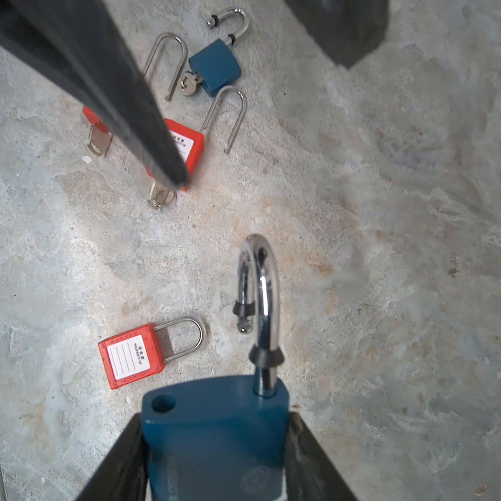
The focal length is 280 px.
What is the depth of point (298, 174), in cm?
26.2
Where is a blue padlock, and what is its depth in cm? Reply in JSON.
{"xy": [216, 68], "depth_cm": 25.6}
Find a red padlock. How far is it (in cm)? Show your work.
Location: (132, 357)
Edges: (104, 366), (204, 329)
Size in the image = sqrt((204 - 104)^2 + (366 - 329)^2) = 107 px
Actual size: about 8.9 cm
Distance = focal length * actual size / size in the image = 280 * 8.9 / 107 = 23.3 cm
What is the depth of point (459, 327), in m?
0.252
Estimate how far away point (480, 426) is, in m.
0.247
